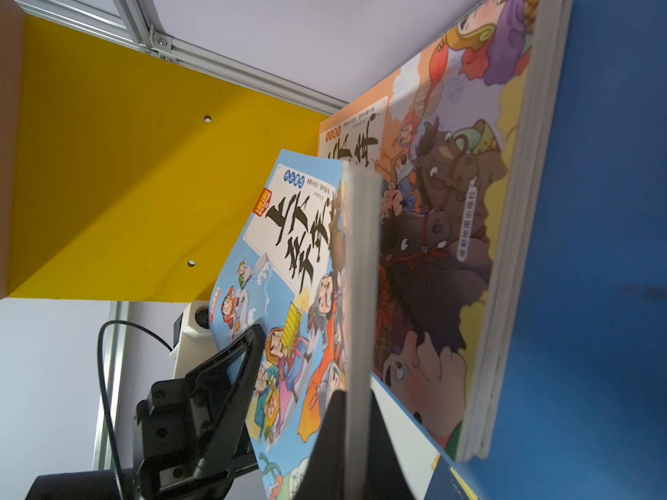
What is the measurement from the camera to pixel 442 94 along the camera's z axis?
0.429 feet

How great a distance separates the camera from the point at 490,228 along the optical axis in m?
0.102

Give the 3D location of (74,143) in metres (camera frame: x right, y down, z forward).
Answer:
(-0.207, -0.080, 0.235)

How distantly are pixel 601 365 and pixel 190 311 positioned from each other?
29.4 centimetres

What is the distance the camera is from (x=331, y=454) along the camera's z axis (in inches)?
2.63

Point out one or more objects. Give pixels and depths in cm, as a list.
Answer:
- orange cover (437, 217): 12.7 cm
- blue shelf floor (641, 259): 7.5 cm

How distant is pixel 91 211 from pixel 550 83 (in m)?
0.319

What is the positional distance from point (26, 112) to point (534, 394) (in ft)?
1.171

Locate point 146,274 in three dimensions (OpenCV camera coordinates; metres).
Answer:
(-0.171, 0.021, 0.267)

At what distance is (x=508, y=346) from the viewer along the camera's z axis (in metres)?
0.108

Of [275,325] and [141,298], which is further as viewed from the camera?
[141,298]

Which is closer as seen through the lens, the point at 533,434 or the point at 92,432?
the point at 533,434

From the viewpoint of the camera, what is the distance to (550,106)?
0.320ft

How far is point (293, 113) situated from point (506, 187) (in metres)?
0.246

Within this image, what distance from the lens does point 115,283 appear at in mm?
259

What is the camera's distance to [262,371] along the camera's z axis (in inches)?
7.75

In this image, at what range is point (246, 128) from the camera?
11.00 inches

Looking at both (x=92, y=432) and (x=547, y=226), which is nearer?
(x=547, y=226)
